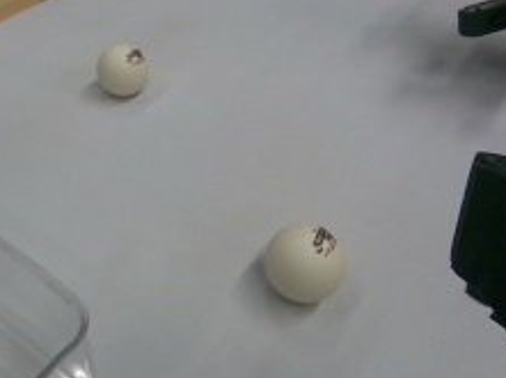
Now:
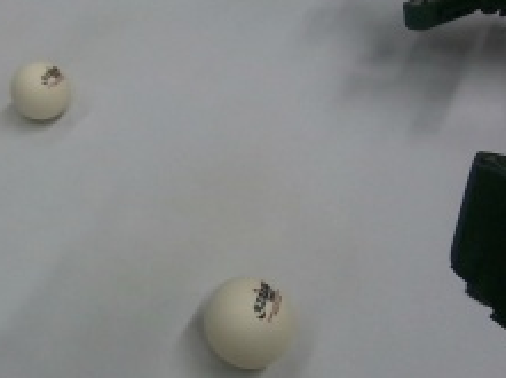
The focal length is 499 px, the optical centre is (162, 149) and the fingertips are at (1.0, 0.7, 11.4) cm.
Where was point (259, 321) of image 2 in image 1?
[318, 254]
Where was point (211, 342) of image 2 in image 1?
[270, 279]
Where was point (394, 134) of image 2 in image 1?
[443, 132]
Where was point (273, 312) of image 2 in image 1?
[330, 249]
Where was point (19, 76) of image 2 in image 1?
[106, 55]
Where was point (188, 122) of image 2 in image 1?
[254, 107]
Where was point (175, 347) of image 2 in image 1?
[236, 283]
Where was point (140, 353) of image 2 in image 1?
[205, 286]
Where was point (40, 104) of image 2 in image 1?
[123, 80]
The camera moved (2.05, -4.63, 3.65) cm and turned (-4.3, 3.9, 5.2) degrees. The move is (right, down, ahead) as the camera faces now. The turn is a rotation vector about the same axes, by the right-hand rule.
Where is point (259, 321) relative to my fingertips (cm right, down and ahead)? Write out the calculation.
Match in image 1: (318, 254)
Lens distortion: small
Without the rotation = (318, 254) rotated by (4.3, -3.9, -5.2) degrees = (287, 201)
Disparity in y = 201 - 321 = -120 px
Pixels from centre = 201 - 149 = 52 px
Depth = (focal length * move down - pixels from centre * move ahead) / disparity = (499 * (-4.63) - 52 * 3.65) / (-120) = (-2310.37 - 189.8) / (-120) = -2500.17 / (-120) = 20.8 cm
Right of the camera = (x - centre x) * depth / focal length = (259 - 162) * 20.8 / 499 = 4.0 cm
Down from the camera = (y - centre y) * depth / focal length = (321 - 149) * 20.8 / 499 = 7.2 cm
From the fingertips = (right, down, depth) - fingertips = (4.0, 7.2, 20.8) - (1.0, 0.7, 11.4) = (3.0, 6.5, 9.4) cm
Between the fingers? no
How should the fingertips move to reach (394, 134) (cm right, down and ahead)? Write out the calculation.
Match in image 1: (443, 132)
Lens distortion: small
Without the rotation = (443, 132) rotated by (4.3, -3.9, -5.2) degrees = (397, 72)
Disparity in y = 72 - 134 = -62 px
Pixels from centre = 72 - 149 = -77 px
Depth = (focal length * move down - pixels from centre * move ahead) / disparity = (499 * (-4.63) - (-77) * 3.65) / (-62) = (-2310.37 - (-281.05)) / (-62) = -2029.32 / (-62) = 32.7 cm
Right of the camera = (x - centre x) * depth / focal length = (394 - 162) * 32.7 / 499 = 15.2 cm
Down from the camera = (y - centre y) * depth / focal length = (134 - 149) * 32.7 / 499 = -1.0 cm
From the fingertips = (right, down, depth) - fingertips = (15.2, -1.0, 32.7) - (1.0, 0.7, 11.4) = (14.2, -1.7, 21.3) cm
Between the fingers? no
